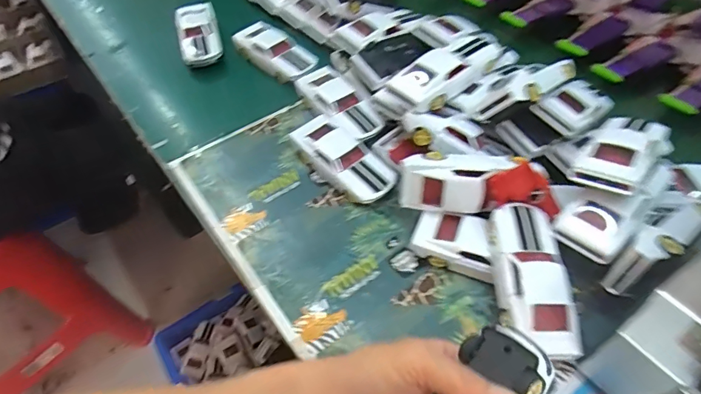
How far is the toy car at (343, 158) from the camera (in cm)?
49.4
